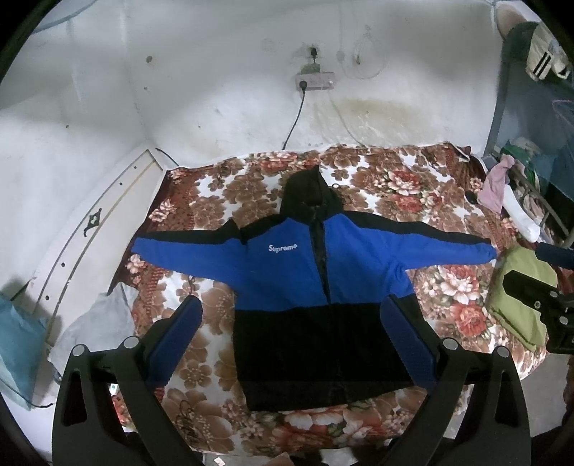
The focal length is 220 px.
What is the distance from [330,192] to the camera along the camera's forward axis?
0.905 meters

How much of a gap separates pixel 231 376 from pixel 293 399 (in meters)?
0.163

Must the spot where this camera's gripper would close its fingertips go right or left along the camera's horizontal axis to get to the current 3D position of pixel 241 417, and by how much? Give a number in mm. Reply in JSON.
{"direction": "left", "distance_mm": 113}

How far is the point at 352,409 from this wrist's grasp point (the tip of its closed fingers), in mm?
448

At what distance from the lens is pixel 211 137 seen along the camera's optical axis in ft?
3.486

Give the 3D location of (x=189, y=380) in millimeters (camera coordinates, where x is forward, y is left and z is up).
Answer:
(438, 262, -374)

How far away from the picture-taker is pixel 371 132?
3.391ft

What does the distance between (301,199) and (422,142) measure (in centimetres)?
84.0

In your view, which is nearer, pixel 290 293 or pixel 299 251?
pixel 290 293

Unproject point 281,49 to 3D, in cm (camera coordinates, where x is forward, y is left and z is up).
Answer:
(73.2, 4.1, 85.1)

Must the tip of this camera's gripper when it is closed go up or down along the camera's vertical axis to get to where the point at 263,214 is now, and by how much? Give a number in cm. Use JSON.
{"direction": "up", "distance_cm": 12.5}

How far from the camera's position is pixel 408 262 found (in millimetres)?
649

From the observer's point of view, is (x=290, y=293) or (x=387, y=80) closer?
(x=290, y=293)

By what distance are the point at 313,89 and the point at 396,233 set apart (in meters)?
0.760

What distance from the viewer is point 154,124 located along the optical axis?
0.966m

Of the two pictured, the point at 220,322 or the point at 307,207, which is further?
the point at 307,207

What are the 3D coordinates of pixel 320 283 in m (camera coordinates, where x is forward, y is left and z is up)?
(0.640, -0.089, -0.138)

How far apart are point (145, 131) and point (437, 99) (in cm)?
167.3

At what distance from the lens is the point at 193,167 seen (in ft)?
3.736

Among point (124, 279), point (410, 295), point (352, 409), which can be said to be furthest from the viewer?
point (124, 279)

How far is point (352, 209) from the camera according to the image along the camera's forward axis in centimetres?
87.1

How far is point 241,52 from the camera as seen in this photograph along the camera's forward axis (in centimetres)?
74.0

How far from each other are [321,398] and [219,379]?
0.828ft

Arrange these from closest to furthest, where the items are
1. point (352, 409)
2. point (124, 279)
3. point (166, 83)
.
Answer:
point (352, 409), point (124, 279), point (166, 83)

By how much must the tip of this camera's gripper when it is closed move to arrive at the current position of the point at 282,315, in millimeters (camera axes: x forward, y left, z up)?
(434, 20, -176)

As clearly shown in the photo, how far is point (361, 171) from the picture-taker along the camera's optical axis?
1.014m

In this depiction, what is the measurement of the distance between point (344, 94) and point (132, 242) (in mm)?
1195
